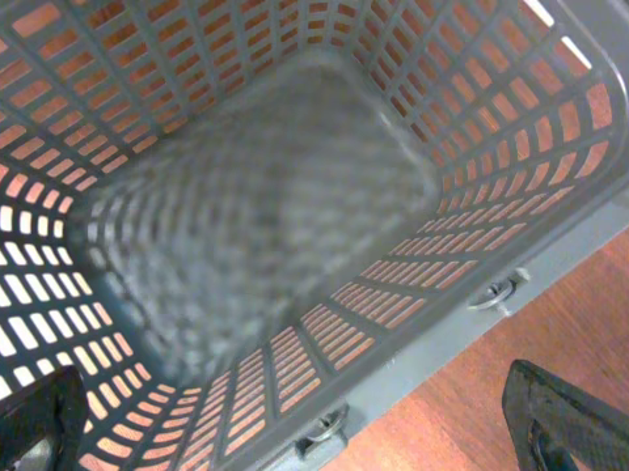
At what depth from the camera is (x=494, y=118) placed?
34.6cm

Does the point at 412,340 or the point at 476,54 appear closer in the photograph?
the point at 412,340

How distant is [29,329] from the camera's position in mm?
296

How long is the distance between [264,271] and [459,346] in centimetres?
27.3

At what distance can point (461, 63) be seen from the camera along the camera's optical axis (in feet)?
1.11

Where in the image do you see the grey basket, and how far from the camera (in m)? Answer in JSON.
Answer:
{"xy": [612, 118], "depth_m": 0.250}

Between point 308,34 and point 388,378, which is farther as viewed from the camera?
point 308,34

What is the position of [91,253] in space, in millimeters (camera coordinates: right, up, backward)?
(-230, -18, -428)

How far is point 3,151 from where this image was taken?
0.30 m

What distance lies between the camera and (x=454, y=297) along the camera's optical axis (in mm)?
212

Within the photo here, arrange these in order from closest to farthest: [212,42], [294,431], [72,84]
1. [294,431]
2. [72,84]
3. [212,42]

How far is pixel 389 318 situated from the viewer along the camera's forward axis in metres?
0.25

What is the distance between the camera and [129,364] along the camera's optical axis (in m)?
0.38

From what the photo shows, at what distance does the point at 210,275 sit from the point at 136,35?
23.1 cm

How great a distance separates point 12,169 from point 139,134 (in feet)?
0.39

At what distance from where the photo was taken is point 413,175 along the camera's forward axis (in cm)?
46.8

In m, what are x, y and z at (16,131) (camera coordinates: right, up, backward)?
(-0.221, 0.077, -0.305)

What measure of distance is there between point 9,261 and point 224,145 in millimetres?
226
